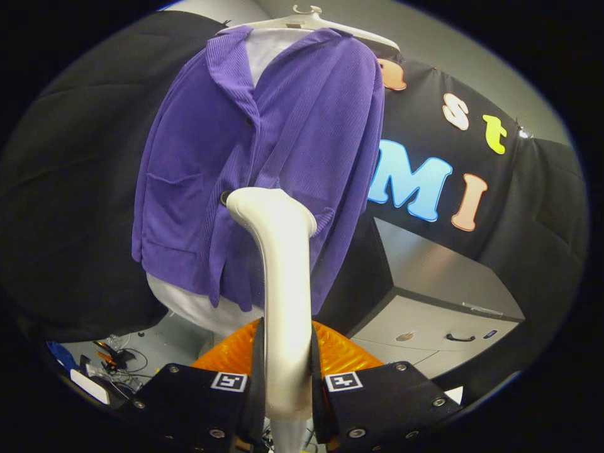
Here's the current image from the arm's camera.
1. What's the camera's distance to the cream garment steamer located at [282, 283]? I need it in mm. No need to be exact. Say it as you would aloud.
One hundred twenty-three millimetres.
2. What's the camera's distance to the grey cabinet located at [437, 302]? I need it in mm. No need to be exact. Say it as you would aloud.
Two hundred forty-five millimetres.
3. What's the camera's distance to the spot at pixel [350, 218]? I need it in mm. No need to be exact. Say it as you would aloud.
Two hundred eighty-six millimetres.
